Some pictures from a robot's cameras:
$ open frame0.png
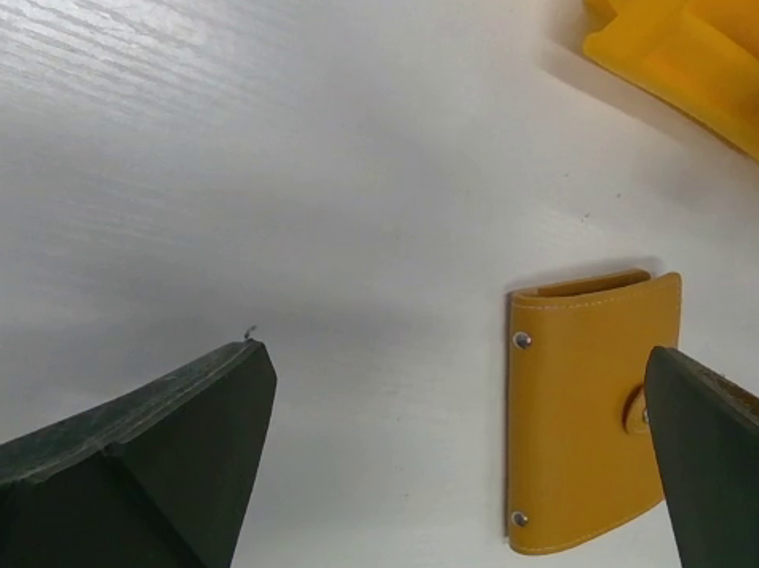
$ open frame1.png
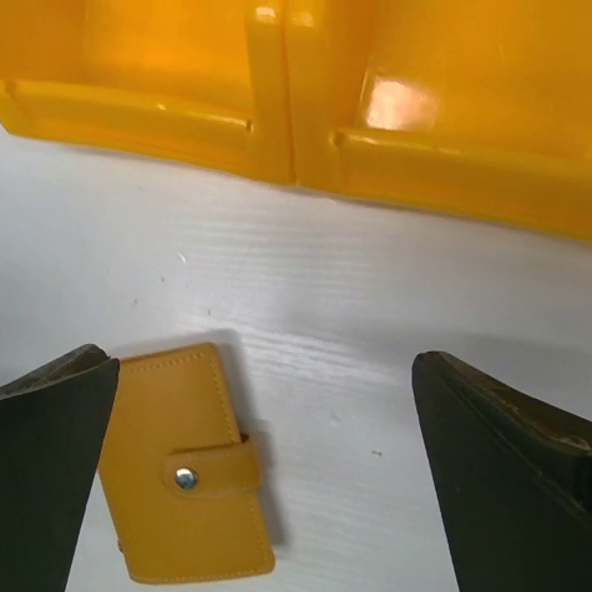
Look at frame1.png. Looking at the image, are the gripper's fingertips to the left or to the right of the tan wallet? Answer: right
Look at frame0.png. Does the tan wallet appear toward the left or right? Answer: right
